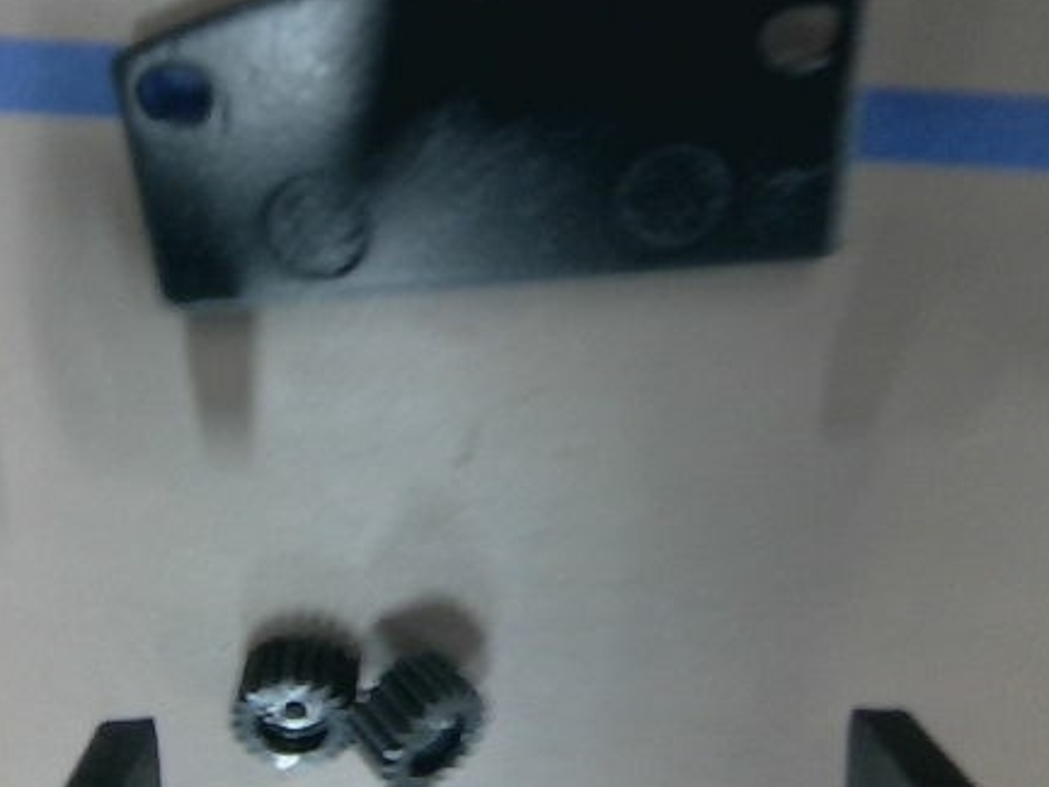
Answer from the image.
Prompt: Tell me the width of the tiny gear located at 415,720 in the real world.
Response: Around 2.0 cm across.

